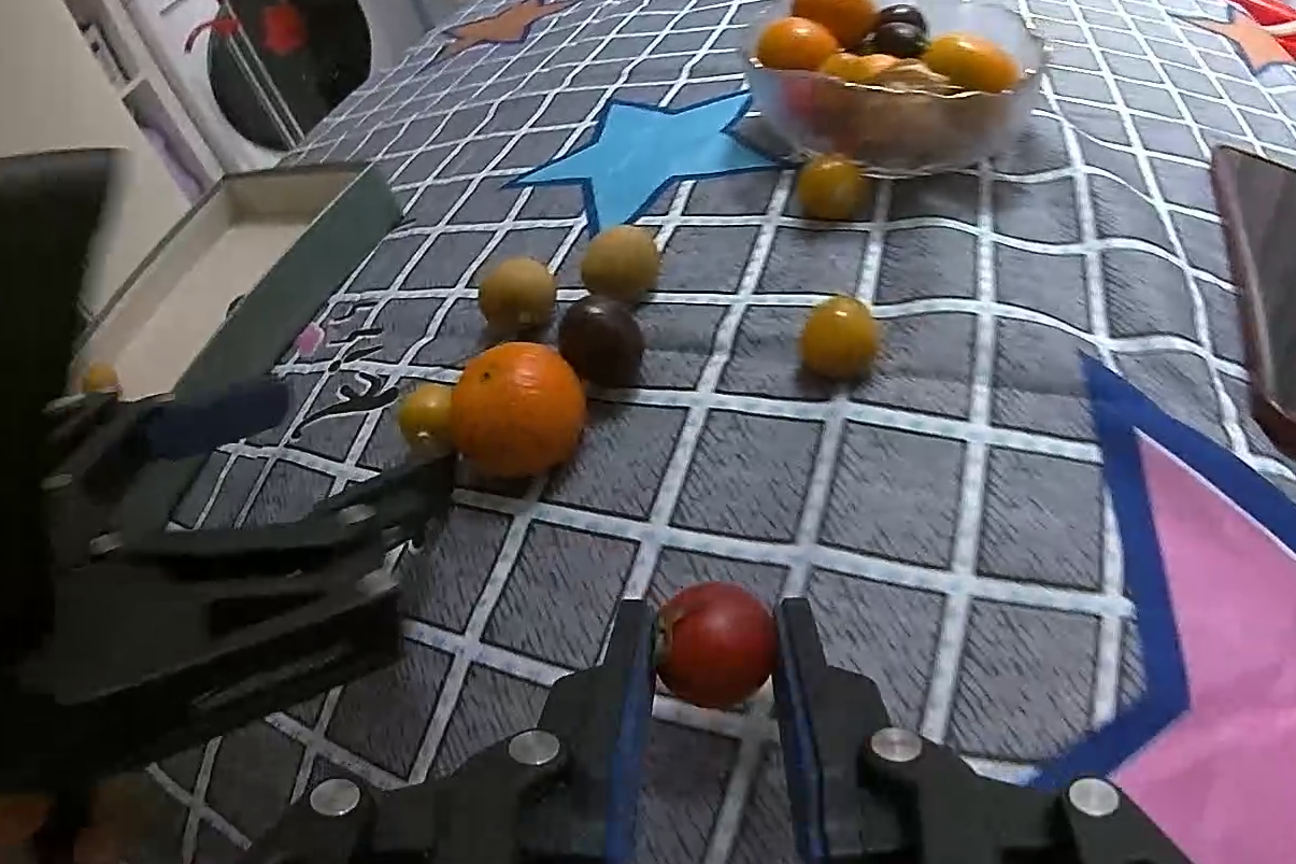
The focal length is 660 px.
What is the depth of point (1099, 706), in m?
0.122
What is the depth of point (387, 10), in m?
1.503
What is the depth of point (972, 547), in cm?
15.0
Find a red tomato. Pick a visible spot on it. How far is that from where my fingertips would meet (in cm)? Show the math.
Where the fingertips would meet: at (713, 637), depth ≈ 12.9 cm
Red tomato: at (716, 631), depth ≈ 10.7 cm
Forward = object depth - fingertip depth = 10.7 - 12.9 = -2.2 cm
Right of the fingertips ≈ 0.0 cm
Down from the fingertips ≈ -0.7 cm
Total distance = √(forward² + right² + down²) = √((-2.2)² + 0.0² + (-0.7)²) = 2.3 cm
